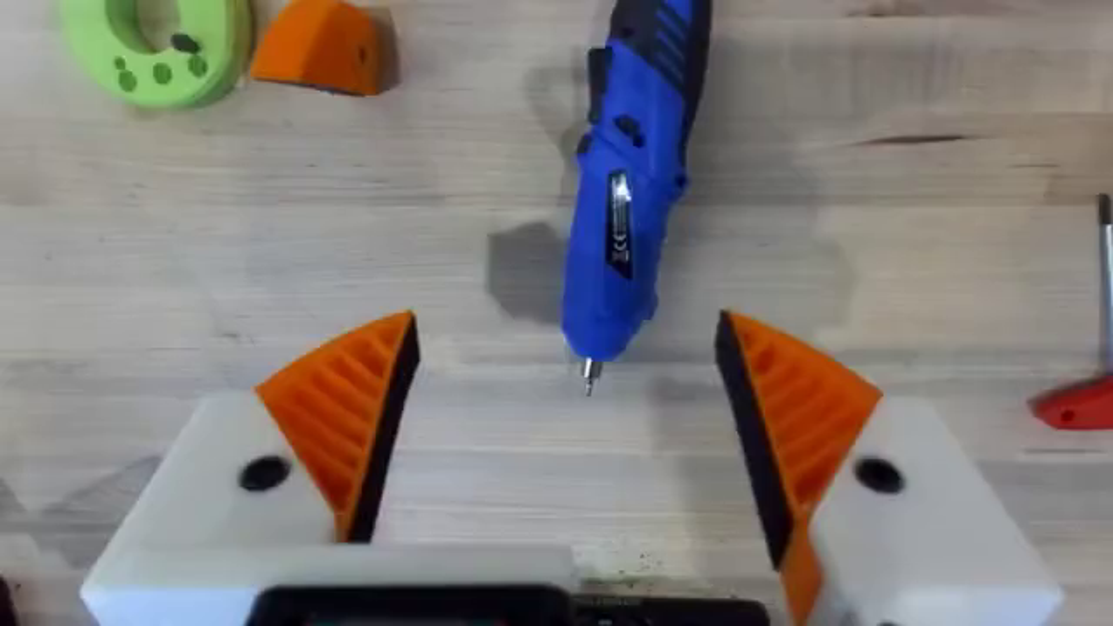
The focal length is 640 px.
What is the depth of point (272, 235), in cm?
35.3
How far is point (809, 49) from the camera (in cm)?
31.4
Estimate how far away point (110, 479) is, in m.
0.400
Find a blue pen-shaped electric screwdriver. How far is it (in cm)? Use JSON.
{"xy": [647, 70], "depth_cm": 28.5}
